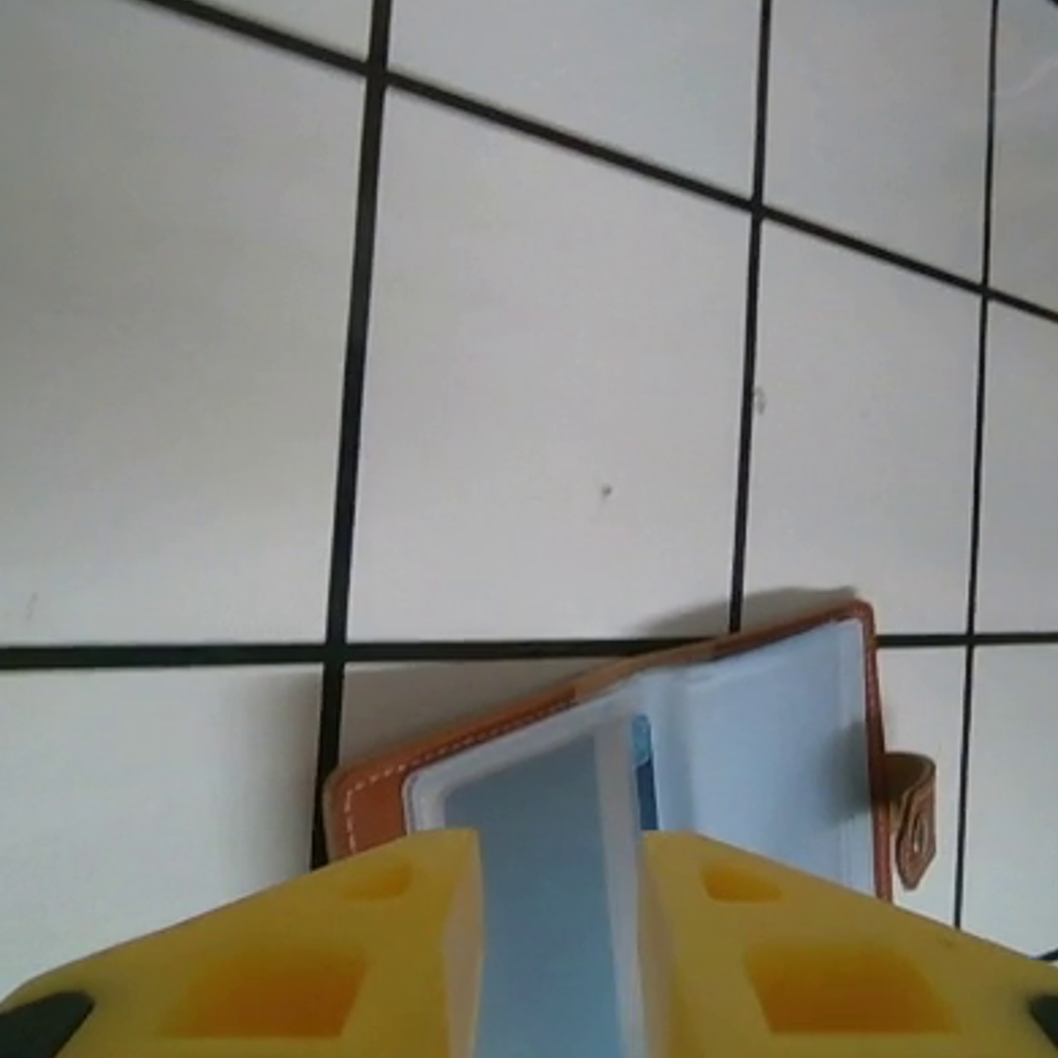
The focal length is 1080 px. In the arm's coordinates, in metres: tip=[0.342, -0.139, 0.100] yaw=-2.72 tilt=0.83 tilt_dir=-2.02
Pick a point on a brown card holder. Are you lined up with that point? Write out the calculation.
Brown card holder: at (367, 793)
Where the gripper would land, going straight down: (177, 728)
Gap right in the picture ≈ 0.026 m
Gap up in the picture ≈ -0.011 m
Picture right, in the arm's axes = (cos(yaw), sin(yaw)) = (cos(-2.72), sin(-2.72)) = (-0.912, -0.409)
Picture up, in the arm's axes = (-sin(yaw), cos(yaw)) = (0.409, -0.912)
Move = gap right × picture right + gap up × picture up = 0.026 × (-0.912, -0.409) + (-0.011) × (0.409, -0.912) = (-0.028, -0.001) m
New position = tip + move = (0.342, -0.139) + (-0.028, -0.001) = (0.314, -0.140) m
Distance to move = √((-0.028)² + (-0.001)²) = 0.028 m
Lined up (within 0.02 m)? 0.028 ≥ 0.02, so no
